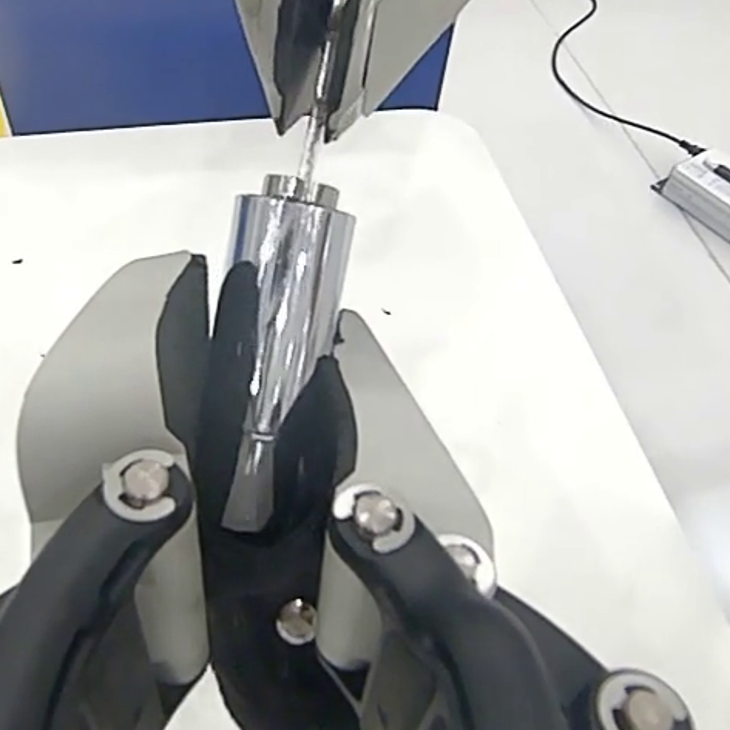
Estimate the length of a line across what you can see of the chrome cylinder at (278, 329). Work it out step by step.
True size ≈ 5.2 cm
Edge pixels: (250, 532), (300, 179)
Apparent size = √((300 - 250)² + (532 - 179)²) = 357 px
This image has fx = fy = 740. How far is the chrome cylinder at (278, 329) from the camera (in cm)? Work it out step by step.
Depth = focal length · true size / apparent size = 740 · 5.2 / 357 = 10.8 cm
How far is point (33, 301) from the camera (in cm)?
48.9
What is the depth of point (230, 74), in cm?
65.9
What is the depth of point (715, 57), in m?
1.804
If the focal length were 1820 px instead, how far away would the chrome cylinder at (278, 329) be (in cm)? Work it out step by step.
Depth = focal length · true size / apparent size = 1820 · 5.2 / 357 = 26.5 cm
